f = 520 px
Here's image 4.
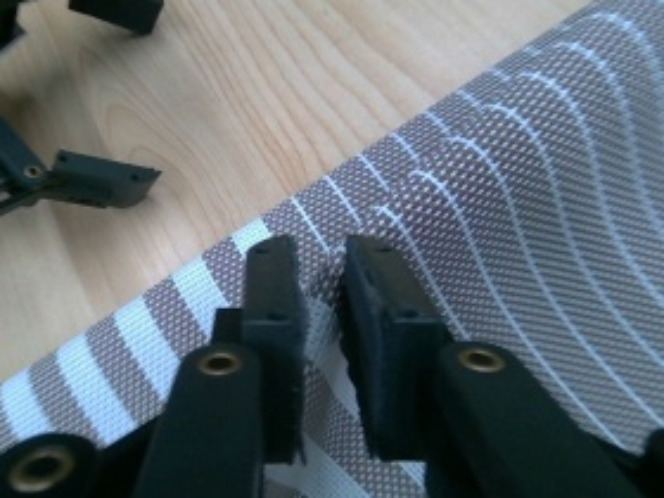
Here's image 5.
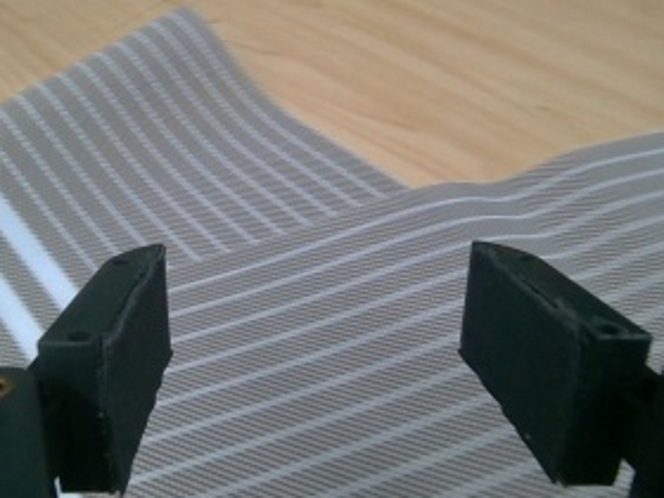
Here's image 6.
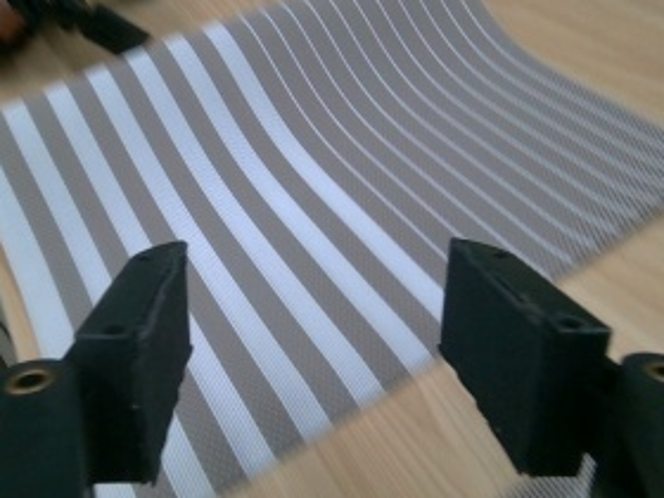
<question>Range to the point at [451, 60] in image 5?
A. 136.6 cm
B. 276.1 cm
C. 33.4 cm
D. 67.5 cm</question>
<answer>C. 33.4 cm</answer>
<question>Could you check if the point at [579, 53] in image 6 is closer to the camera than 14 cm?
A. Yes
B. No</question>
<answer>B. No</answer>
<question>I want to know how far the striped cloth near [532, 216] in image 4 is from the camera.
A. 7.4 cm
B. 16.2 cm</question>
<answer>B. 16.2 cm</answer>
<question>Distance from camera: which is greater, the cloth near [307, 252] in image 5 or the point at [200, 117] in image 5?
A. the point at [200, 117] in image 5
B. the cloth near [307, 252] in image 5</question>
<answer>A. the point at [200, 117] in image 5</answer>
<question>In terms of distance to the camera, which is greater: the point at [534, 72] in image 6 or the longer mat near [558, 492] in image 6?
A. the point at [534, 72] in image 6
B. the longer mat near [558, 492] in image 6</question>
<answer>A. the point at [534, 72] in image 6</answer>
